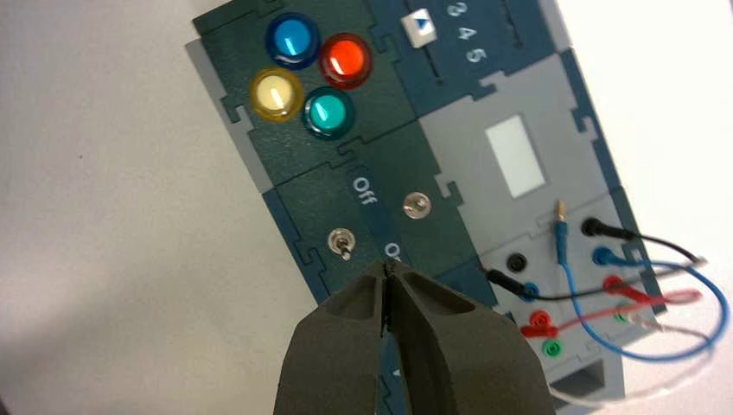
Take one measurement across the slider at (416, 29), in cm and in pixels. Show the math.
Physical span ≈ 1.6 cm
Opposite edges: (407, 34), (432, 23)
Apparent span = √((432 - 407)² + (34 - 23)²) = 27 px
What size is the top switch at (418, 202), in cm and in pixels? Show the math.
Physical span ≈ 1.8 cm
Opposite edges: (410, 218), (423, 193)
Apparent span = √((423 - 410)² + (218 - 193)²) = 28 px
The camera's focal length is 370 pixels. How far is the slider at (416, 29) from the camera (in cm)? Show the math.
Distance from the camera = focal length × physical span / apparent span = 370 × 1.6 / 27 = 21.9 cm
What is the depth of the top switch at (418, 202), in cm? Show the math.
Distance from the camera = focal length × physical span / apparent span = 370 × 1.8 / 28 = 23.8 cm
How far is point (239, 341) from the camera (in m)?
0.33
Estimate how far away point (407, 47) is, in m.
0.22
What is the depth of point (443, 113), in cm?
23.0
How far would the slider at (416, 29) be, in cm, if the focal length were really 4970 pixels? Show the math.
Distance from the camera = focal length × physical span / apparent span = 4970 × 1.6 / 27 = 294.5 cm
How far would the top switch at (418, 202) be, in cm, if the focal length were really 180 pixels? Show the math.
Distance from the camera = focal length × physical span / apparent span = 180 × 1.8 / 28 = 11.6 cm
